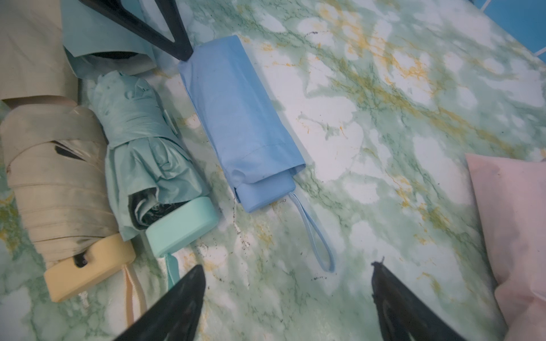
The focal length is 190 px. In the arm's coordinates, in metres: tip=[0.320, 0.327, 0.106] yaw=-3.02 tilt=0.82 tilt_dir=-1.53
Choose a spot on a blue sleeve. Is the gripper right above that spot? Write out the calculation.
Blue sleeve: pixel (236, 112)
Where the gripper would land: (276, 260)
Offset right in the picture ≈ -0.042 m
Offset up in the picture ≈ 0.121 m
Picture right, in the arm's axes = (cos(yaw), sin(yaw)) = (cos(-3.02), sin(-3.02)) = (-0.993, -0.121)
Picture up, in the arm's axes = (-sin(yaw), cos(yaw)) = (0.121, -0.993)
Move = offset right × picture right + offset up × picture up = -0.042 × (-0.993, -0.121) + 0.121 × (0.121, -0.993) = (0.056, -0.115) m
Goal = tip + move = (0.320, 0.327) + (0.056, -0.115) = (0.376, 0.212) m
Distance to move = √(0.056² + (-0.115)²) = 0.128 m
Lined up (within 0.02 m)? 0.128 ≥ 0.02, so no
